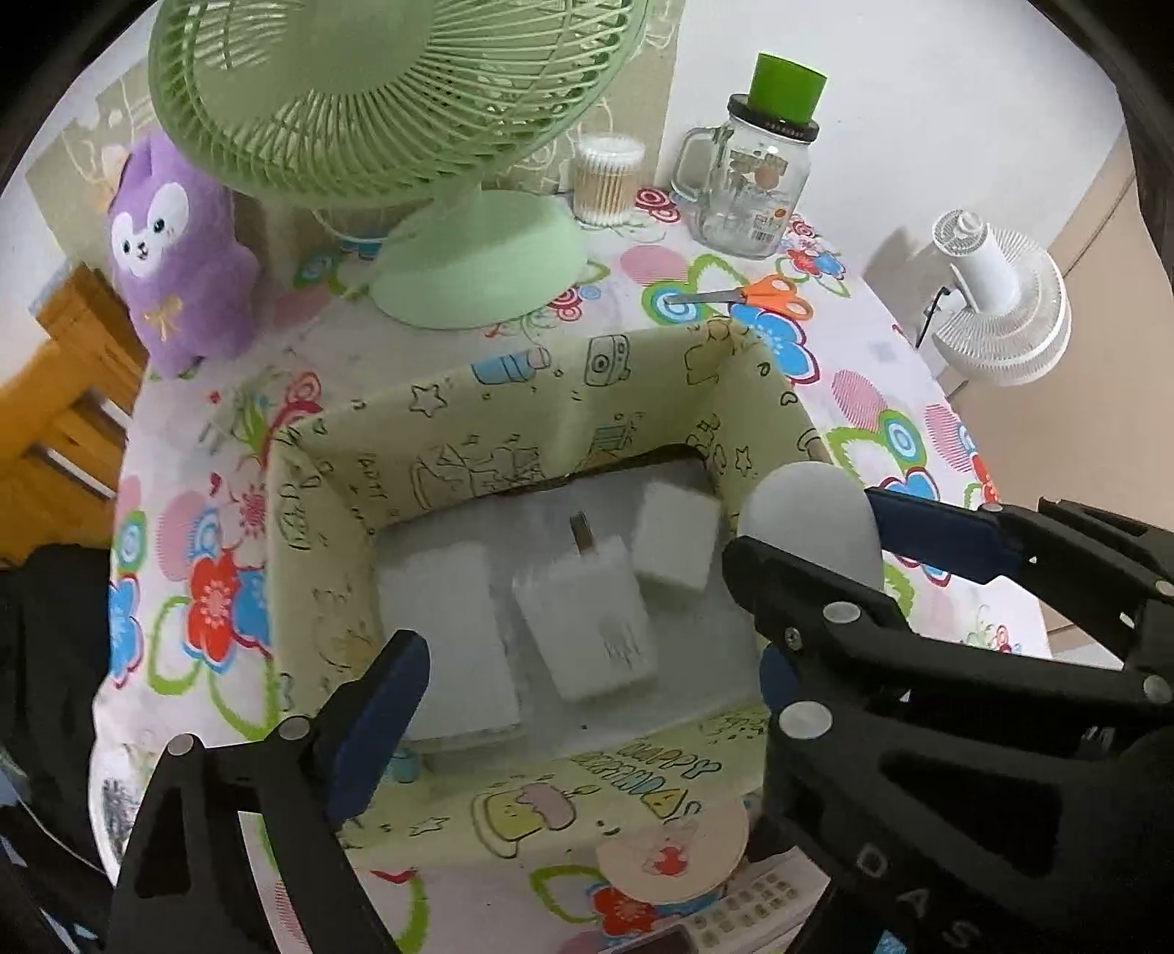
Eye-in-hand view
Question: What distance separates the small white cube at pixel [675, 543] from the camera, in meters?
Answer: 0.198 m

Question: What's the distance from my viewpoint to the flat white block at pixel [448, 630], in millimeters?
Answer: 171 mm

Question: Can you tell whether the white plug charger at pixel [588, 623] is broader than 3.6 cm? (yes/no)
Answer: yes

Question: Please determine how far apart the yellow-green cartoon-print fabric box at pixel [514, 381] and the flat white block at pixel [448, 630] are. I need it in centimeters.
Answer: 10.0 cm

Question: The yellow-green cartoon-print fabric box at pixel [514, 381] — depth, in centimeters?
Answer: 15.2 cm

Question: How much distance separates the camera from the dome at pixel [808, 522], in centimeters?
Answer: 11.4 cm

